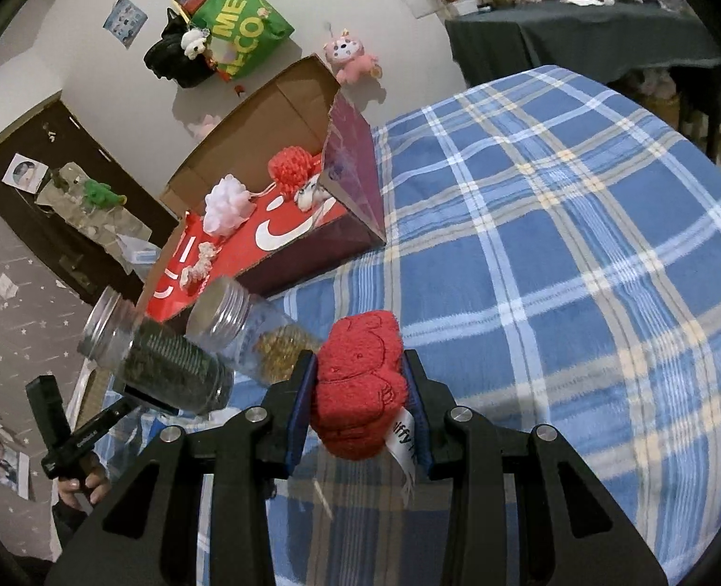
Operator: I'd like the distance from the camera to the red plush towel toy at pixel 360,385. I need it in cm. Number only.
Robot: 10
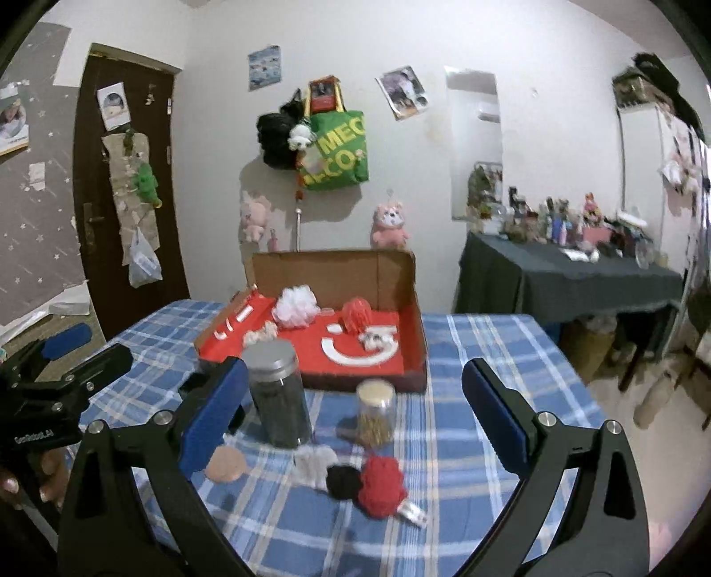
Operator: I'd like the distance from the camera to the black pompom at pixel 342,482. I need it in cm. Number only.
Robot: 21
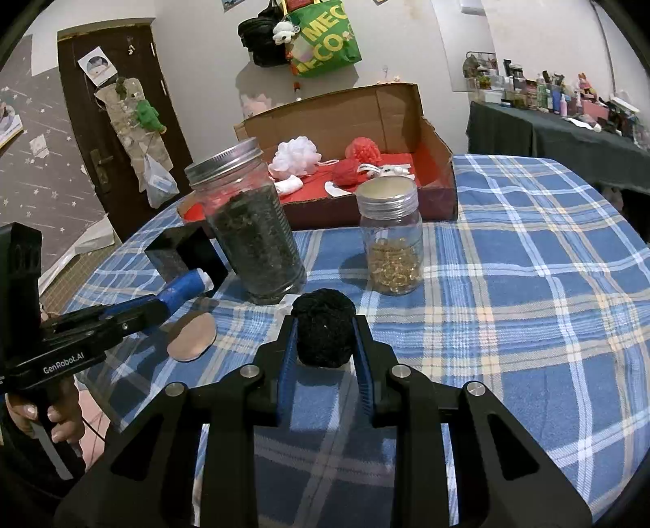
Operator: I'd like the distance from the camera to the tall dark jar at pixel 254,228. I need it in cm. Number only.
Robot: 17
